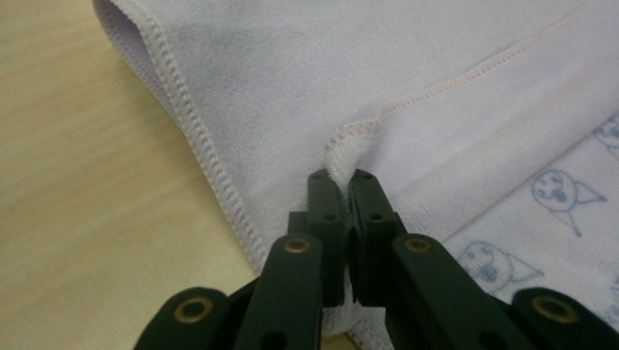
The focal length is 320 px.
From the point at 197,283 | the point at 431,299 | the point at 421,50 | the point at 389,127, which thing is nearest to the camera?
the point at 431,299

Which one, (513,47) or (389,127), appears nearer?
(389,127)

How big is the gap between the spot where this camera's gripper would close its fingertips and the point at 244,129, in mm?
41

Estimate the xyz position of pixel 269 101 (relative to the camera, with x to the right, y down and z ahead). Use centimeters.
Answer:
(-1.6, -2.9, 12.5)

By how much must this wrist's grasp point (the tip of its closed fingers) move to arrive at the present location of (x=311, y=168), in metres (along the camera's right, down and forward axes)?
(-0.009, -0.010, 0.001)

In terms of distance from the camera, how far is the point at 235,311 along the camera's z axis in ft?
0.203

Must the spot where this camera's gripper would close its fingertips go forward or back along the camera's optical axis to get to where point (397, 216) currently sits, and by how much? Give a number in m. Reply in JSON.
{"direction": "back", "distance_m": 0.033}

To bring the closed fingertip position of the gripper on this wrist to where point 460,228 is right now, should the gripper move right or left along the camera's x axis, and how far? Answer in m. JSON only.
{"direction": "right", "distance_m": 0.044}

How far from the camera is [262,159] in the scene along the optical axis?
0.362 feet

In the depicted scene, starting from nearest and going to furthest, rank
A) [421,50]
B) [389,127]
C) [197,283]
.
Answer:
1. [197,283]
2. [389,127]
3. [421,50]

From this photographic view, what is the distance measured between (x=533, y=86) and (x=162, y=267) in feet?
0.648

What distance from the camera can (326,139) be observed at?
12.3 centimetres

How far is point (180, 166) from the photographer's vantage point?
120mm

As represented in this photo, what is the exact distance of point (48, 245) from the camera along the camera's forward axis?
0.103 m

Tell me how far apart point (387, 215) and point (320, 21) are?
120mm

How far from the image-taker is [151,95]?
0.130 metres

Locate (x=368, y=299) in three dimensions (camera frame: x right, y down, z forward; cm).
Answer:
(1.5, 3.1, 7.9)

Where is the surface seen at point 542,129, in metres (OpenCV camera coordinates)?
(0.112, -0.022, 0.151)

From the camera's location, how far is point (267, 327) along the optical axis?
0.050 meters

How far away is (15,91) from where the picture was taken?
0.414ft

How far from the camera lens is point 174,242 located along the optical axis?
10.8 cm

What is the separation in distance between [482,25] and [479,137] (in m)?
0.088

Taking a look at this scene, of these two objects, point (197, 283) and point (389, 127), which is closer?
point (197, 283)

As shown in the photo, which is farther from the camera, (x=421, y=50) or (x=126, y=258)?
(x=421, y=50)

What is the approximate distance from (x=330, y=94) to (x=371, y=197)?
6.7 centimetres

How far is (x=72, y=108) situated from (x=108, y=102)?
13 millimetres
